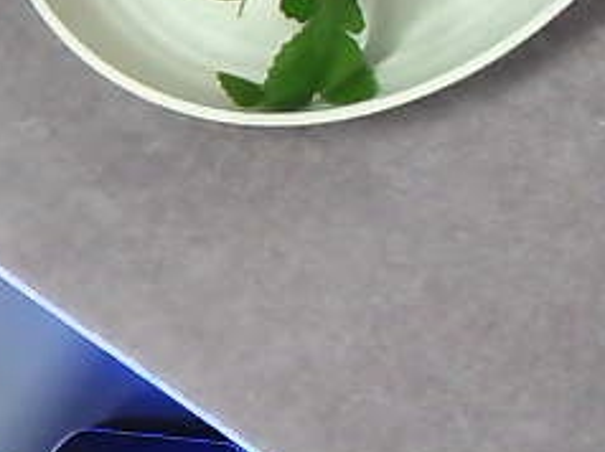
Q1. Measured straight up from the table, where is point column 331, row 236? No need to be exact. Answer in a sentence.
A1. Its height is 0 centimeters.

